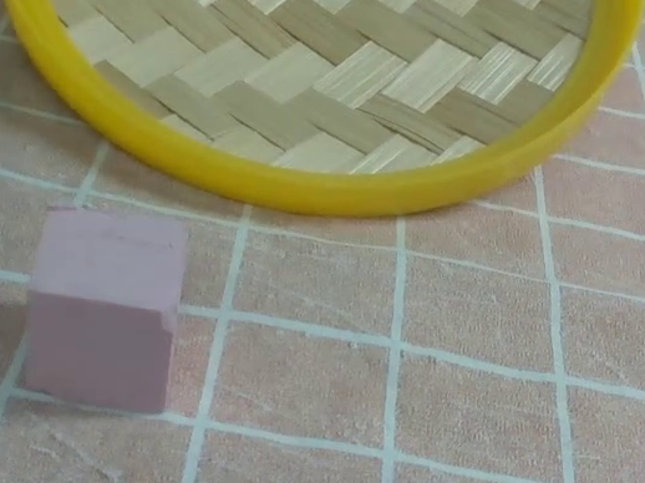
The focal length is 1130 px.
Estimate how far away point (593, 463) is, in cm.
29.9
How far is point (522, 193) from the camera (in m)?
0.38
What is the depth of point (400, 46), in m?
0.39
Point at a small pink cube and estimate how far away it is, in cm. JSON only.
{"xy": [112, 255], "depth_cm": 27.2}
